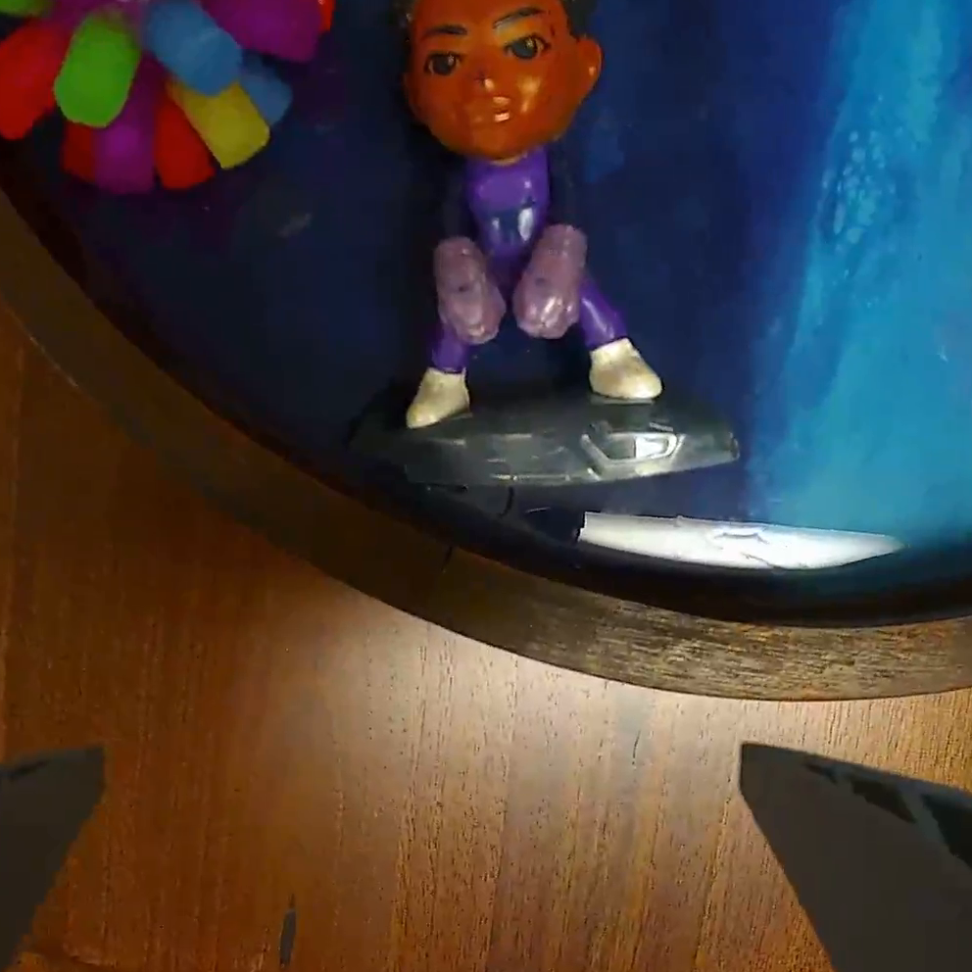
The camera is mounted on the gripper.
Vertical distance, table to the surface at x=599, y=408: 0.041 m
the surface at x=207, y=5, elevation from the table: 0.063 m
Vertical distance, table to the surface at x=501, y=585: 0.049 m
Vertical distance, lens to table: 0.225 m
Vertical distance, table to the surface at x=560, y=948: 0.000 m
